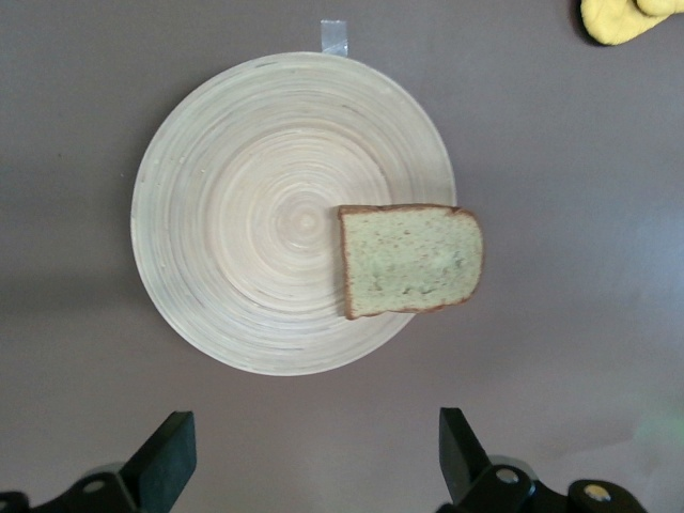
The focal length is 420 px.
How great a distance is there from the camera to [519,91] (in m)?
0.44

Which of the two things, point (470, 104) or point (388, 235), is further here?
point (470, 104)

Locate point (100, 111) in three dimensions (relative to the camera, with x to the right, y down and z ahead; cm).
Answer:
(-19.7, -12.1, 33.1)

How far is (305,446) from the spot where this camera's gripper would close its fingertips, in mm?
379

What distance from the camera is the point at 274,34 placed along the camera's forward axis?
0.36 metres

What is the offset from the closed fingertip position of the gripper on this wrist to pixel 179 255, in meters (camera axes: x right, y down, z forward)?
(-0.135, -0.067, 0.197)

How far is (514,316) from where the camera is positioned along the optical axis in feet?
1.79

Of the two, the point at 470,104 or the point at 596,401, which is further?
the point at 596,401

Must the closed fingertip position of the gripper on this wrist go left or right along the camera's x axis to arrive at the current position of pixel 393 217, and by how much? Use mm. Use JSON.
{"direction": "right", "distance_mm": 57}

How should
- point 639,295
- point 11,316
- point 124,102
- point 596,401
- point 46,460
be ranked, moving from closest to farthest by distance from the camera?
1. point 124,102
2. point 11,316
3. point 46,460
4. point 639,295
5. point 596,401

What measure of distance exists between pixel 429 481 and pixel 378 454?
109 millimetres

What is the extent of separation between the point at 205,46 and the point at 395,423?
474mm

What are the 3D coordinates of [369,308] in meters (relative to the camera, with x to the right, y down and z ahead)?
(0.024, 0.047, 0.418)

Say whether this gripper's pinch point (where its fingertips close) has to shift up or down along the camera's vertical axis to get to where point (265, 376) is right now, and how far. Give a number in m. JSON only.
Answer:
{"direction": "down", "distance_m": 0.066}

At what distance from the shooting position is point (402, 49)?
0.39m

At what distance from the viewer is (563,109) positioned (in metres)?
0.47

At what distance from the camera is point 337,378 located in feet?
1.60

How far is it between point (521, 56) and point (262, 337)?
394mm

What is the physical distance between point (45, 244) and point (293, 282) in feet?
0.71

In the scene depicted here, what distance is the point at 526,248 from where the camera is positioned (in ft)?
1.69

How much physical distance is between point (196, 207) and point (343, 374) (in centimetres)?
25.7

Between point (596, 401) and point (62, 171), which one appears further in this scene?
point (596, 401)

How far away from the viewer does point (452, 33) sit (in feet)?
1.32

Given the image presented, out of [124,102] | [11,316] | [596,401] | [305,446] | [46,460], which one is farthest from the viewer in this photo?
[596,401]

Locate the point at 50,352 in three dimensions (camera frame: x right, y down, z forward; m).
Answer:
(-0.270, 0.083, 0.376)

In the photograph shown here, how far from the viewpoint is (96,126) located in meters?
0.33

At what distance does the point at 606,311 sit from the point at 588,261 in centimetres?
10.0
